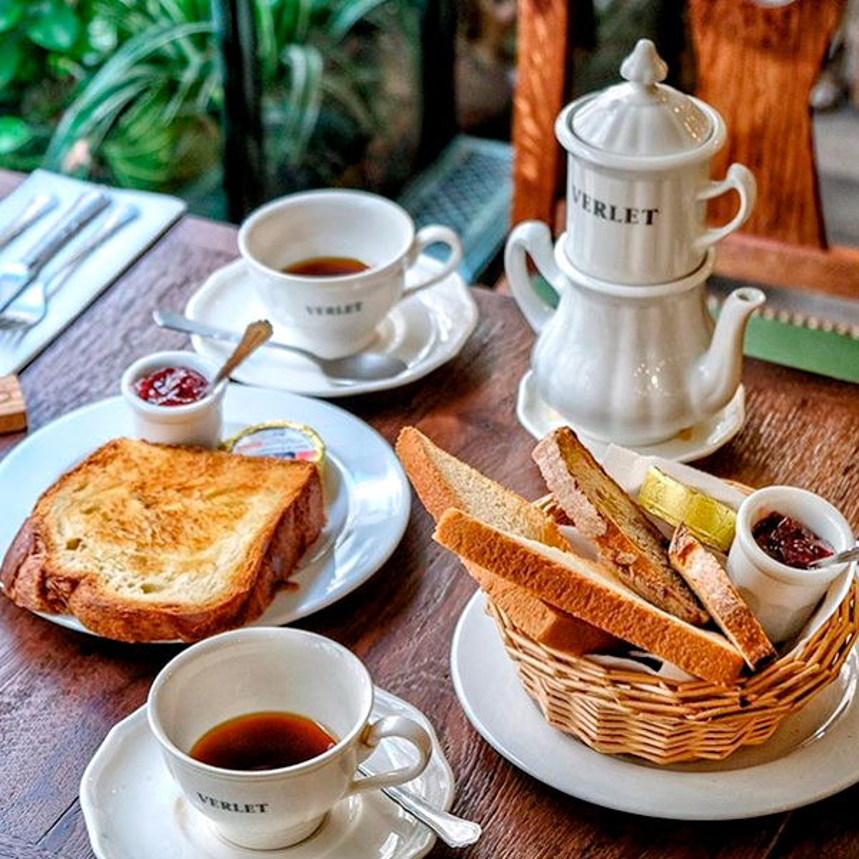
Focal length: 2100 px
Question: What's the actual width across the white coffee cup seen at (x=285, y=690)? Answer in centimeters. Roughly is fine. Leave out the unit.
Answer: 11

Question: What's the actual width across the white teapot seen at (x=627, y=344)? Answer in centimeters. Roughly is fine. Leave out the unit.
Answer: 12

Question: Looking at this picture, how long is the white saucer seen at (x=397, y=334)? Answer in centimeters. Roughly is fine. Leave out the unit.
Answer: 15

Question: So how far is the toast in basket seen at (x=508, y=516) from the toasted bread seen at (x=589, y=596)? Answer in centimeters. Roughly is fine. Leave out the unit.
Answer: 8

Question: How far away from the viewer does the white teapot seen at (x=627, y=344) sit? Answer in centimeters. Roughly is fine. Leave out the unit.
Answer: 101

